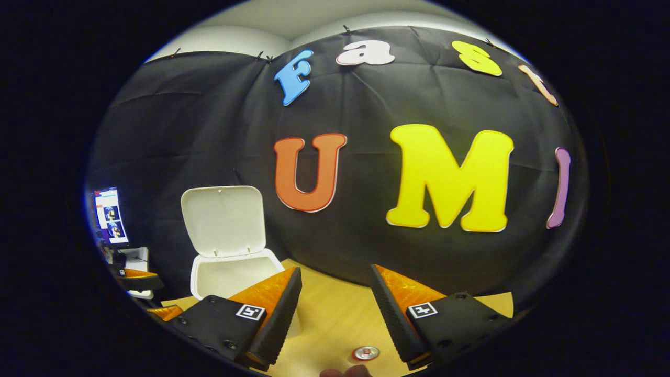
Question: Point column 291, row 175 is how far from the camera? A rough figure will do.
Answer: 61 cm

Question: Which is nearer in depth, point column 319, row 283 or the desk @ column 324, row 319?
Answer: the desk @ column 324, row 319

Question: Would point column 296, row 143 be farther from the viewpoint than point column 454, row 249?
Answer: yep

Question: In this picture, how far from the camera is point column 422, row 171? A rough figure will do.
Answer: 39 cm

